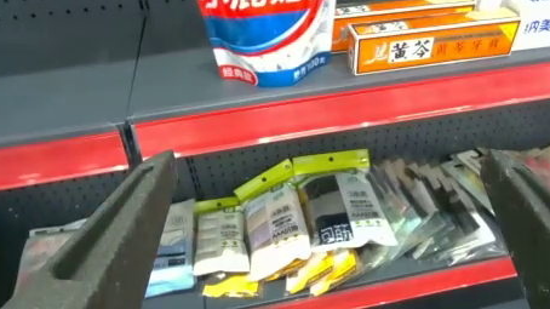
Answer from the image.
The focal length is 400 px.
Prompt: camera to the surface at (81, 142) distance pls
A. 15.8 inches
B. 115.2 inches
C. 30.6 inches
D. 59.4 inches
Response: A

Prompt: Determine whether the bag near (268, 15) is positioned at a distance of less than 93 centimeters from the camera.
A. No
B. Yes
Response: B

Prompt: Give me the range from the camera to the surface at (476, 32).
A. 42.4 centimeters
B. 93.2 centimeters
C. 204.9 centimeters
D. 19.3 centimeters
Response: A

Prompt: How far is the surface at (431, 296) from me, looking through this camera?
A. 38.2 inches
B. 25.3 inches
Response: A

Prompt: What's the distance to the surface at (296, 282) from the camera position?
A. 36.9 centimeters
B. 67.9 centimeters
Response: B

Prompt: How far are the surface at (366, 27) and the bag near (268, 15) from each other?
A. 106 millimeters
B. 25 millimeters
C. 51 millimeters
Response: A

